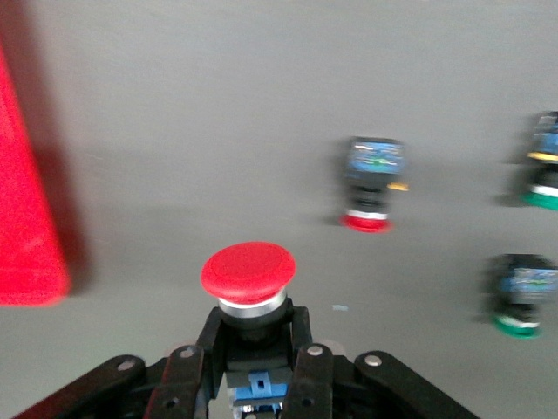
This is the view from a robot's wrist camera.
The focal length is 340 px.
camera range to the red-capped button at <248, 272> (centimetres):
14.4
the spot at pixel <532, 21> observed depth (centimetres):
25.1
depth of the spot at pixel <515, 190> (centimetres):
30.3
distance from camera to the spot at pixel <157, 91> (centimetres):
28.1
